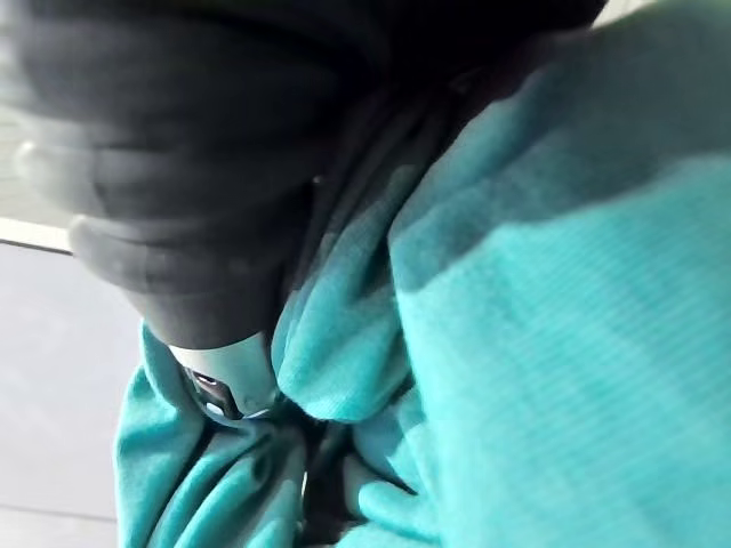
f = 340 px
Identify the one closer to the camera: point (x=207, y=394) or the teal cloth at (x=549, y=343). The teal cloth at (x=549, y=343) is closer to the camera.
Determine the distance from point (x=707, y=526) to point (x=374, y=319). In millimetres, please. 77 mm
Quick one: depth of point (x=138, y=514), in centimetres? 9.1 cm from the camera.
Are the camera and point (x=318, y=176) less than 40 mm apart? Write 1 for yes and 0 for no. 0
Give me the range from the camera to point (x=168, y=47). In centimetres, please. 4.1 cm or so.
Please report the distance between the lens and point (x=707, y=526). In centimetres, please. Approximately 6.5 cm.
